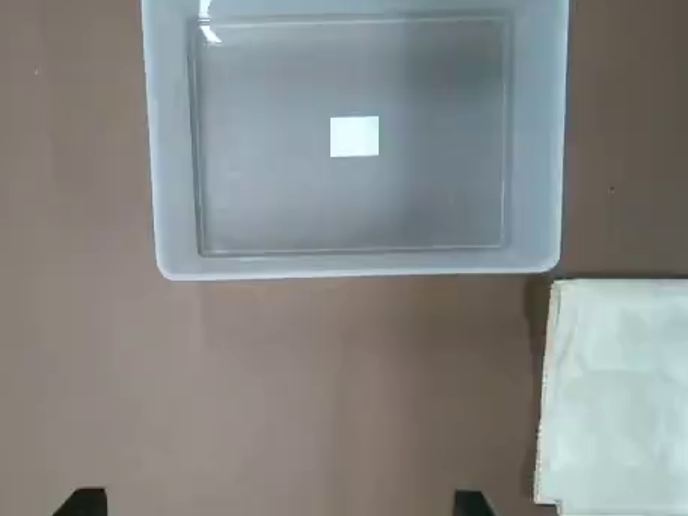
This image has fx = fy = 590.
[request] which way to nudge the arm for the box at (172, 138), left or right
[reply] left
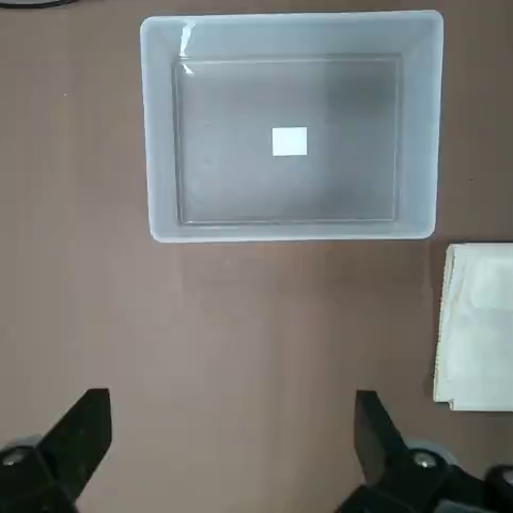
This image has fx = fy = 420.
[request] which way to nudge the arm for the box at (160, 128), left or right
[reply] left
